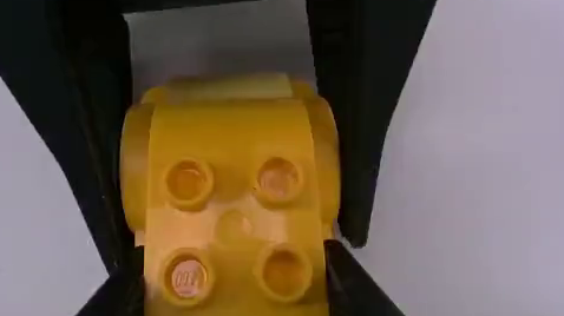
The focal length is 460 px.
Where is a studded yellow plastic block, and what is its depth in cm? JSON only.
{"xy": [229, 160], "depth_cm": 8.5}
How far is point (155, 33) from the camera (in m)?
0.161
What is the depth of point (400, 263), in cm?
13.0
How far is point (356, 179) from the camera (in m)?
0.107
